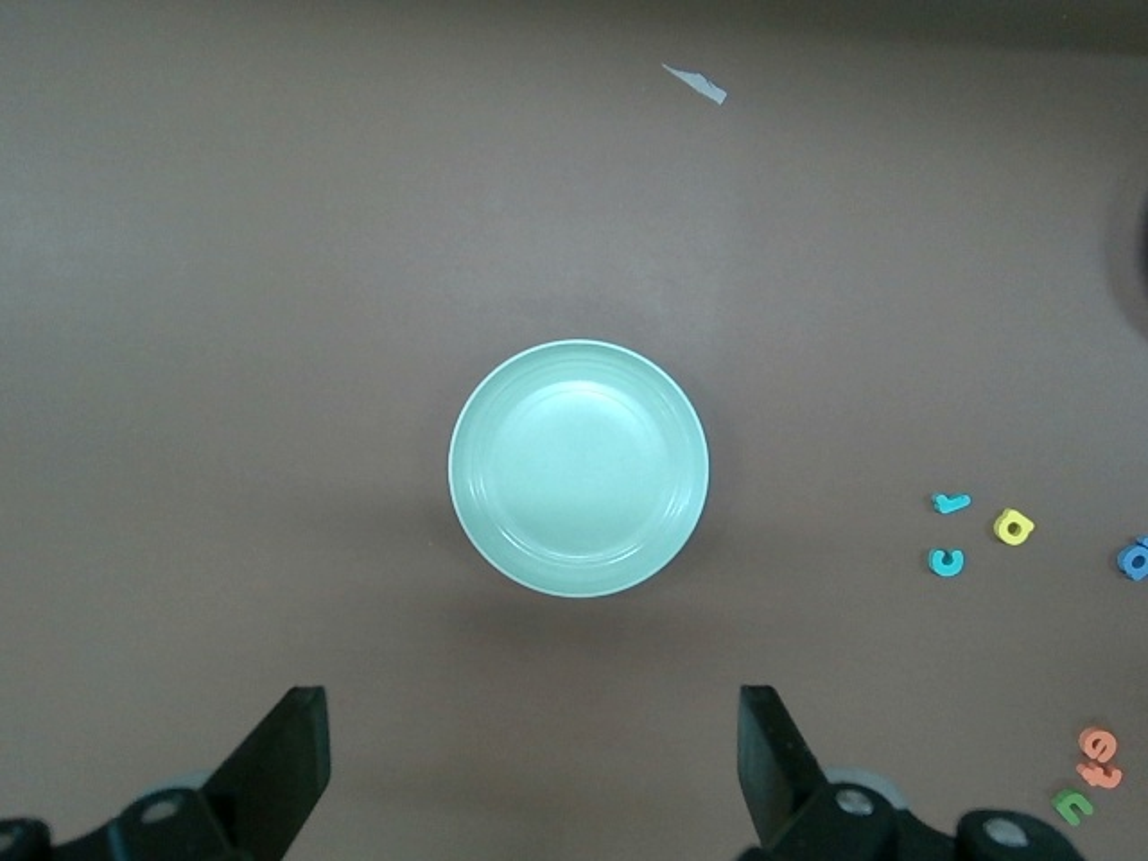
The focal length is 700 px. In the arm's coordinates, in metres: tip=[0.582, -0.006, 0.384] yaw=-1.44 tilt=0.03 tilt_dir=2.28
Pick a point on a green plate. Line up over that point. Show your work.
Green plate: pixel (580, 458)
Going straight down, the gripper lands at: (580, 465)
Error right in the picture ≈ 0.000 m
Error up in the picture ≈ 0.005 m
Picture right, in the arm's axes = (cos(yaw), sin(yaw)) = (cos(-1.44), sin(-1.44)) = (0.130, -0.991)
Picture up, in the arm's axes = (-sin(yaw), cos(yaw)) = (0.991, 0.130)
Move = error right × picture right + error up × picture up = 0.000 × (0.130, -0.991) + 0.005 × (0.991, 0.130) = (0.005, 0.001) m
New position = tip + move = (0.582, -0.006) + (0.005, 0.001) = (0.587, -0.005) m
Length of the move = √(0.005² + 0.001²) = 0.005 m
Already lined up (within 0.02 m)? 0.005 < 0.02, so yes
